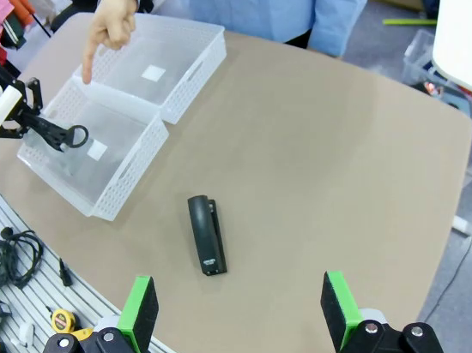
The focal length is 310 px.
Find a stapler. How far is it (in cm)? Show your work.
Location: (206, 236)
Opposite edges: (200, 196), (213, 274)
Apparent size = sqrt((213 - 200)^2 + (274 - 196)^2) = 79 px
Actual size: about 11.6 cm
Distance = focal length * actual size / apparent size = 310 * 11.6 / 79 = 45.5 cm
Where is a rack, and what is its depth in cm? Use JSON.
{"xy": [123, 165], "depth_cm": 47.7}
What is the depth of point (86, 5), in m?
1.810
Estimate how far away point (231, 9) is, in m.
0.603
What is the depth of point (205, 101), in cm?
58.0
